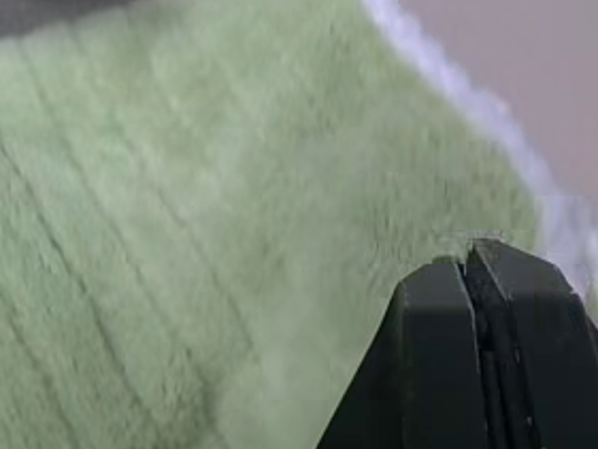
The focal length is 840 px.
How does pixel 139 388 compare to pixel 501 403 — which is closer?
pixel 501 403

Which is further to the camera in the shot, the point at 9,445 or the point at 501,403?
the point at 9,445

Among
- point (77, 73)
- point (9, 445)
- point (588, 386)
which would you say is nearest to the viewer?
point (588, 386)

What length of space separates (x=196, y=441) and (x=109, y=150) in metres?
0.089

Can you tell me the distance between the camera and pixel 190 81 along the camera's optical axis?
21.7 cm

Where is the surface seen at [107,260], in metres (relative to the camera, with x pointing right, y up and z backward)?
(-0.037, -0.007, -0.169)

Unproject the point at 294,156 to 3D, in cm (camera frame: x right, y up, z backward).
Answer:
(-0.1, 1.4, -17.7)

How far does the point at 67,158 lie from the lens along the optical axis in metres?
0.202

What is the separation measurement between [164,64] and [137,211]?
6.0cm

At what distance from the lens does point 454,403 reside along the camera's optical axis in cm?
6.5

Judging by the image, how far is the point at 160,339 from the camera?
0.154 metres

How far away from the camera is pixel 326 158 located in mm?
174

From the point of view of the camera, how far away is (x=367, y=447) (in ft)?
0.213

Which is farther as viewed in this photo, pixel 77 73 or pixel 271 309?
pixel 77 73

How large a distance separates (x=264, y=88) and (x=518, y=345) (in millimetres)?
148

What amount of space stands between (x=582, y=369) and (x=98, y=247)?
0.400 feet

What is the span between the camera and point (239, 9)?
231 millimetres

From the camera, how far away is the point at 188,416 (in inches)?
5.54

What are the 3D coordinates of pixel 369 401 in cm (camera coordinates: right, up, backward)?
(0.6, -1.4, -6.9)

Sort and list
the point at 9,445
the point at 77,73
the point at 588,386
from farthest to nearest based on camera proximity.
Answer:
the point at 77,73, the point at 9,445, the point at 588,386

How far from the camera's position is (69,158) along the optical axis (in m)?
0.202
